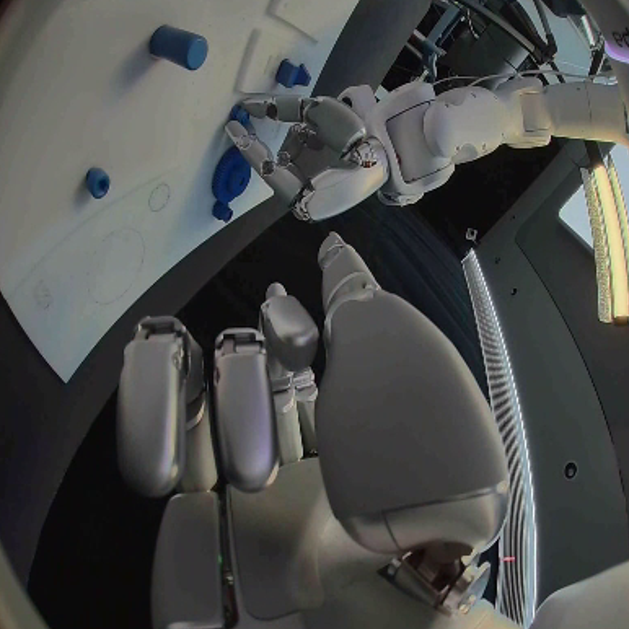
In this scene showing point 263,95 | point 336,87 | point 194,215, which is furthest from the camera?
point 336,87

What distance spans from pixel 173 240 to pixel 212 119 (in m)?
0.11

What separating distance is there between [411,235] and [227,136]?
75.97 inches

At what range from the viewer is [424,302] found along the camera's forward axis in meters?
1.42

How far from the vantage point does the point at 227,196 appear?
24.6 cm

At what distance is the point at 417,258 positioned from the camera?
5.477ft

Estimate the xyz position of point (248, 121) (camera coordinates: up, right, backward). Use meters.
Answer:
(0.162, -0.073, -0.194)

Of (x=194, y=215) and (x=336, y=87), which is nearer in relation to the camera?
(x=194, y=215)

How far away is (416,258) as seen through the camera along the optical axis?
1648 mm

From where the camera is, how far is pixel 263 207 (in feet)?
1.36

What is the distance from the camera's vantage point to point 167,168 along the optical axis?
0.15m

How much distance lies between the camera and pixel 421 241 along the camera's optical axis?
6.266 ft

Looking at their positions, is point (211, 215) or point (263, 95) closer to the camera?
point (263, 95)

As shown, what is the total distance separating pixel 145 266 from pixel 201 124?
0.12 metres

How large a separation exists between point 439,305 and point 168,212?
177.8 centimetres

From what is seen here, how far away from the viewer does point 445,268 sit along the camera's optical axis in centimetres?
208.7

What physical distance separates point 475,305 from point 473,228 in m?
1.01

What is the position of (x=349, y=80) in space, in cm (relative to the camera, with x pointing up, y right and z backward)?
(38.9, 6.1, -35.3)

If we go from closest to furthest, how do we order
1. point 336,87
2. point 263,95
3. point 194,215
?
point 263,95 < point 194,215 < point 336,87

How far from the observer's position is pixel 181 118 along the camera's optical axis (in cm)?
13.4

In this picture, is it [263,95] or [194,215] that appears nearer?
[263,95]

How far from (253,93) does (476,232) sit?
11.189ft

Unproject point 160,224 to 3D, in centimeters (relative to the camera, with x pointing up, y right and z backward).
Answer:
(7.2, -15.4, -18.4)
